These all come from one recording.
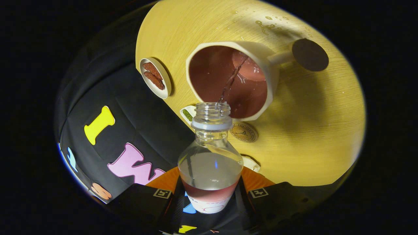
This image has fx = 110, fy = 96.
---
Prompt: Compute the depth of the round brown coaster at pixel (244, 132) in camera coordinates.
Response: 11.4 inches.

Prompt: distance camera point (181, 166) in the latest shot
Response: 3.6 inches.

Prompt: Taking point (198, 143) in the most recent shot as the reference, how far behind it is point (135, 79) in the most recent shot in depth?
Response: 17.8 inches.

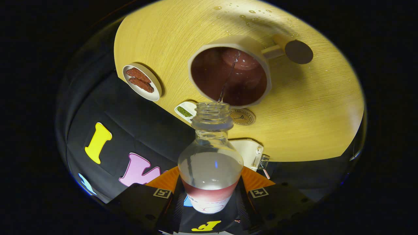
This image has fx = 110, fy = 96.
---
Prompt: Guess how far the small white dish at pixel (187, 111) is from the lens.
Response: 15.3 inches.

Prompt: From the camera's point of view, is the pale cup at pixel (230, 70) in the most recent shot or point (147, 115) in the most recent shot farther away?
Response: Point (147, 115) in the most recent shot.

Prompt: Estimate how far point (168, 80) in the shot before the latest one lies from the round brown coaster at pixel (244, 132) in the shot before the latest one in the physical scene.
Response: 11.7 inches.

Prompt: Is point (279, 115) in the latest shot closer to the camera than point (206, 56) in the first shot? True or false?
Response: False.

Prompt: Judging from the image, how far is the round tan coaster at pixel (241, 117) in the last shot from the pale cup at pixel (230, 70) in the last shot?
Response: 7.1 inches.

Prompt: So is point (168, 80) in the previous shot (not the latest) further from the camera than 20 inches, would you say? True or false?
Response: False.

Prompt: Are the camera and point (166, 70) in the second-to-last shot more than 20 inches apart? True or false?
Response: False.

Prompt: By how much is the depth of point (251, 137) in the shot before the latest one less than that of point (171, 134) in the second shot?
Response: 12.1 inches.

